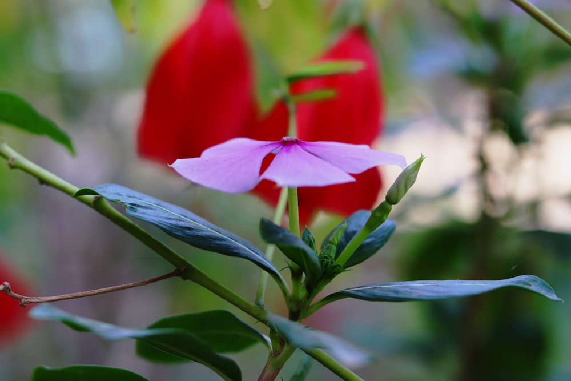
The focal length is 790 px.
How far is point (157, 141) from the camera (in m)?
0.232
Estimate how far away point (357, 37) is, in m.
0.248
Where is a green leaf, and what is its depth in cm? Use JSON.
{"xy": [440, 289], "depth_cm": 13.7}
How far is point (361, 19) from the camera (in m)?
0.252
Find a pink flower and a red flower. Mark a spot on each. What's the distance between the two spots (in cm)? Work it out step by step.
Pink flower: at (282, 166), depth ≈ 12.4 cm
Red flower: at (334, 127), depth ≈ 21.6 cm
Offset in the image plane ≈ 1.9 cm
Depth offset = 21.6 − 12.4 = 9.2 cm
Straight-line distance = √(offset in the image plane² + depth offset²) = √(1.9² + 9.2²) = 9.4 cm
